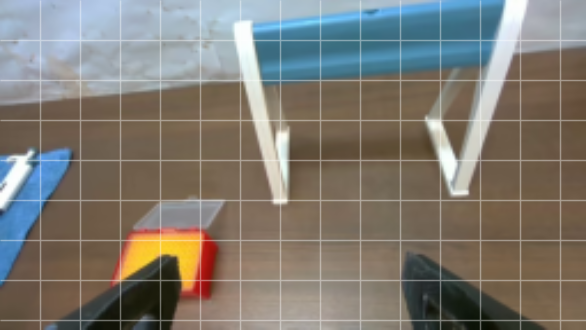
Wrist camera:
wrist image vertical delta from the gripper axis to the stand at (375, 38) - Up: 42 mm.
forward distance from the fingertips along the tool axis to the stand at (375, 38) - 281 mm.
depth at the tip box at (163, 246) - 430 mm.
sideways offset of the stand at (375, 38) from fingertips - Right: 87 mm.
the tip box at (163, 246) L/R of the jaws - Left.
